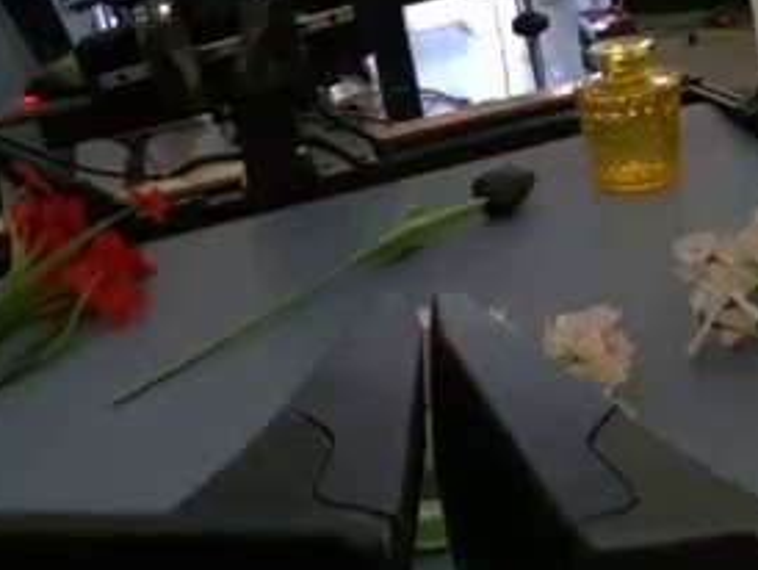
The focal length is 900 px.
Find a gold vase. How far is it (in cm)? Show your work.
Location: (626, 100)
Endpoints: (627, 40), (627, 192)
Span in pixels = 192 - 40 = 152 px
Actual span ≈ 10.7 cm
Depth = focal length * actual span / span in pixels = 900 * 10.7 / 152 = 63.4 cm
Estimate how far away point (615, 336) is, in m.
0.42
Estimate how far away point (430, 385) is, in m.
0.09
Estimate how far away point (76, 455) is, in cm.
46.0
